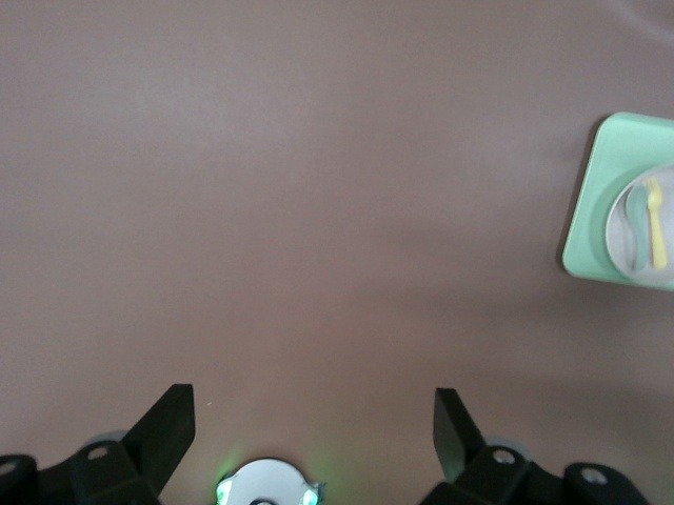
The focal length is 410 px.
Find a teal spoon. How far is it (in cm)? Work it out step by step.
Position in the image: (637, 197)
Opposite edges: (636, 185), (637, 270)
Apparent size = sqrt((637 - 636)^2 + (270 - 185)^2) = 85 px
Real size: about 14.3 cm
Distance = focal length * real size / apparent size = 410 * 14.3 / 85 = 69.0 cm
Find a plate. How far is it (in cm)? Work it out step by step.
Position in the image: (621, 237)
Opposite edges: (639, 175), (639, 283)
Apparent size = 283 - 175 = 108 px
Real size: about 18.2 cm
Distance = focal length * real size / apparent size = 410 * 18.2 / 108 = 69.1 cm
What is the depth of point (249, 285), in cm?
68.7
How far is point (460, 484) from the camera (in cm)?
9.0
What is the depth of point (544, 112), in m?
0.64
